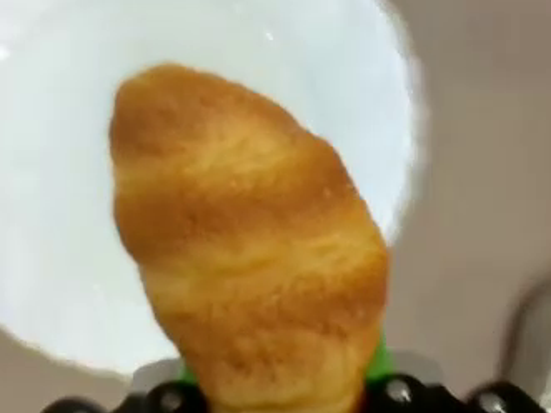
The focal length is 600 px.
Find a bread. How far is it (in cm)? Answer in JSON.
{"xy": [250, 237], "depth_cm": 9.8}
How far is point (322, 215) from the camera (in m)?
0.10
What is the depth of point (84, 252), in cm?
26.2
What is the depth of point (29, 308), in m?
0.26
